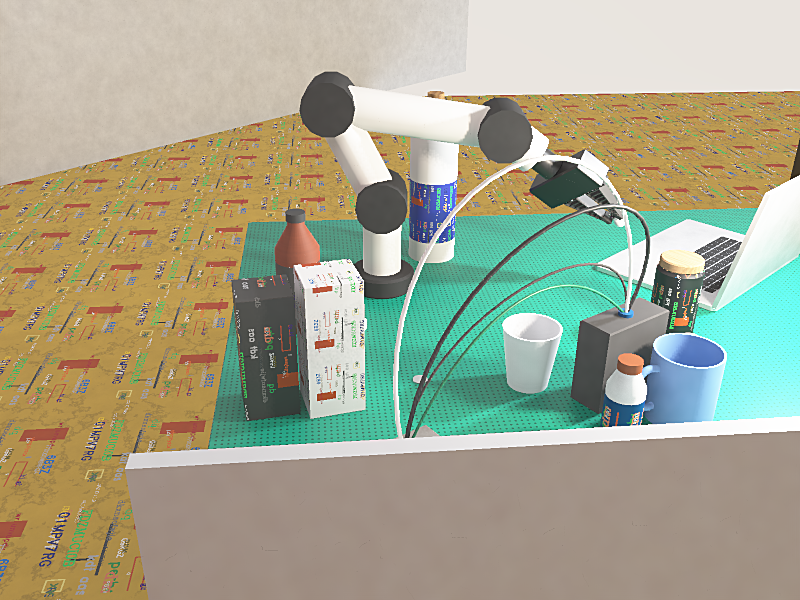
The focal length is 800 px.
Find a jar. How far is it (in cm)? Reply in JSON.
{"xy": [679, 288], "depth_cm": 120.7}
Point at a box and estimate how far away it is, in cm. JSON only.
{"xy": [266, 346], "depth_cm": 100.6}
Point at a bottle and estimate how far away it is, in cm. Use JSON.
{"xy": [625, 393], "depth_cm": 95.8}
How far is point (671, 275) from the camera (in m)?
1.207
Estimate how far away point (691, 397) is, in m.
1.007
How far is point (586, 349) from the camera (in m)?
1.054
